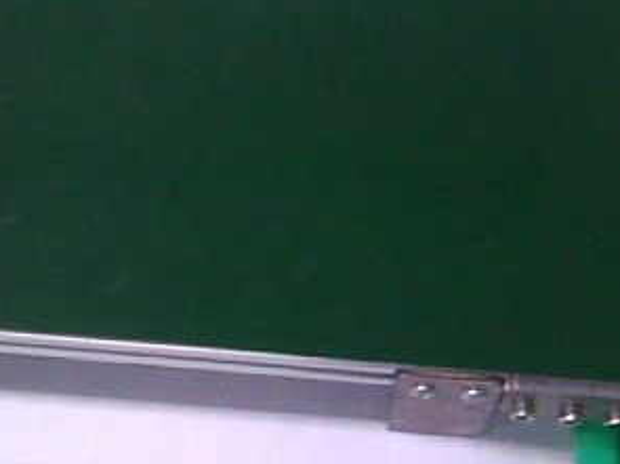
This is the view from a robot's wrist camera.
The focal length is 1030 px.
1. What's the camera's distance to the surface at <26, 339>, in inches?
About 12.4 in.
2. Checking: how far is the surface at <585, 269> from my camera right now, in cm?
About 32.1 cm.
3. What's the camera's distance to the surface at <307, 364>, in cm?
About 31.2 cm.
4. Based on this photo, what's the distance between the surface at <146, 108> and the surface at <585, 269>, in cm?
About 15.1 cm.
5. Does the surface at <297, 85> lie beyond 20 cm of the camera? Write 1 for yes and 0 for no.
1
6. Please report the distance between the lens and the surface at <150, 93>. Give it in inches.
About 13.7 in.
